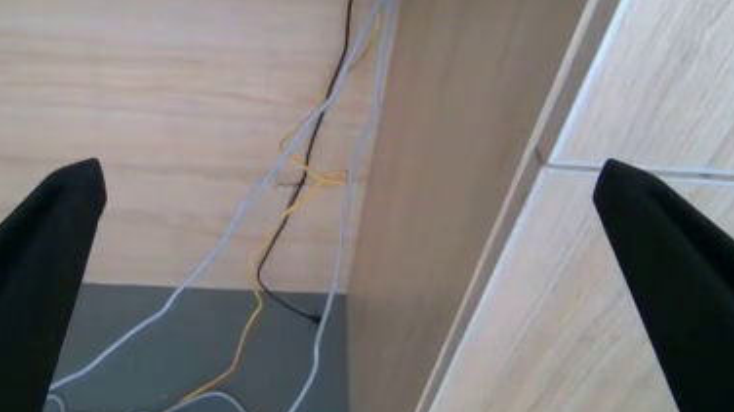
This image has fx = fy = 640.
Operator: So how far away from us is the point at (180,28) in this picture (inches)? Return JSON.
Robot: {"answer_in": 32.8}
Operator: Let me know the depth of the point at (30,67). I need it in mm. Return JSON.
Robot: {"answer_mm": 868}
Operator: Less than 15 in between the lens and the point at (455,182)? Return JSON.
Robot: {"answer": false}
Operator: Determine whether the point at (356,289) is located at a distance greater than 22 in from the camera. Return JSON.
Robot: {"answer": true}
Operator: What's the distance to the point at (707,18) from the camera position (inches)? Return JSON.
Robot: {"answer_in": 11.7}
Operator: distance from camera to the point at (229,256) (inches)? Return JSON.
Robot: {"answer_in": 45.4}
